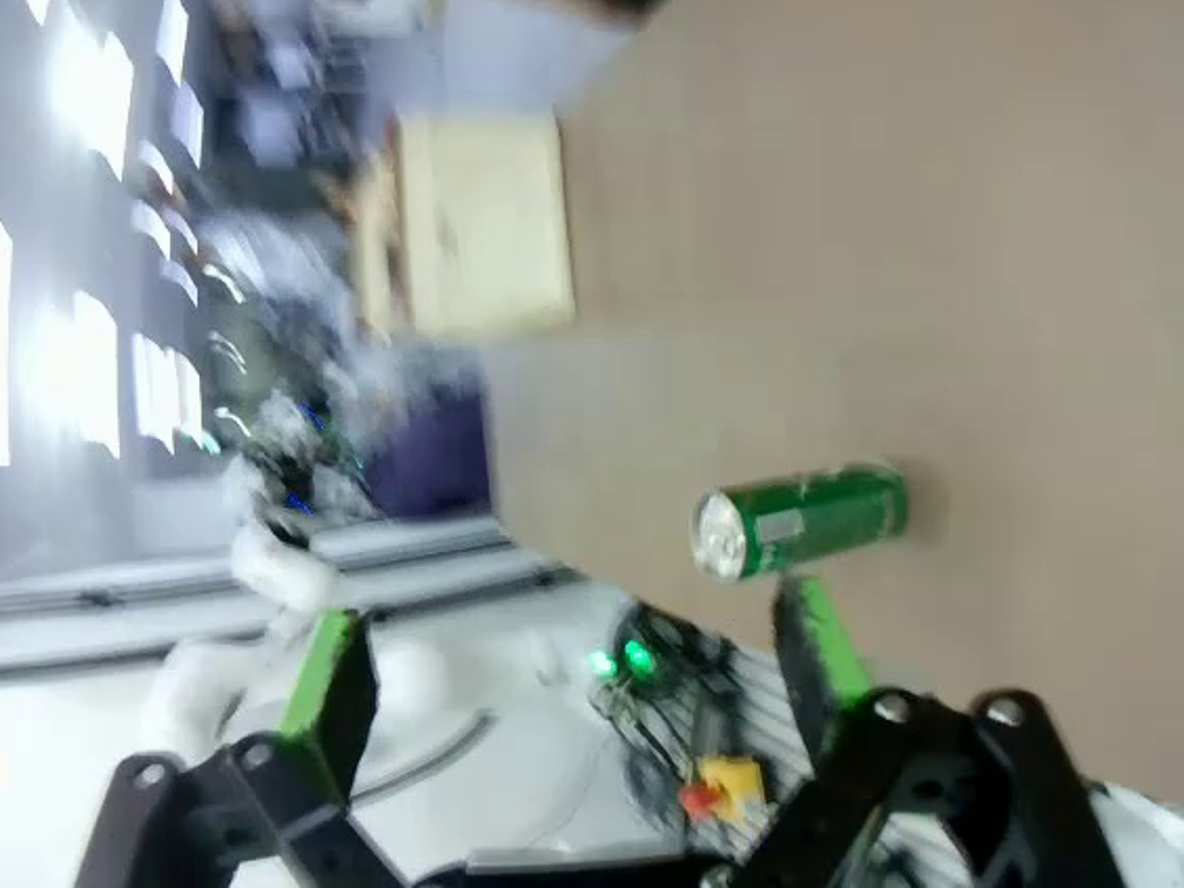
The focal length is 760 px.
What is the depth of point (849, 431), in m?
0.493
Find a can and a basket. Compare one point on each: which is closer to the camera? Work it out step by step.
Can: at (796, 523), depth: about 39.7 cm
Basket: at (479, 229), depth: about 84.1 cm
Comparison: 39.7 < 84.1
Answer: can
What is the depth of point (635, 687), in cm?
100.8
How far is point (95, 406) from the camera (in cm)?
389.1
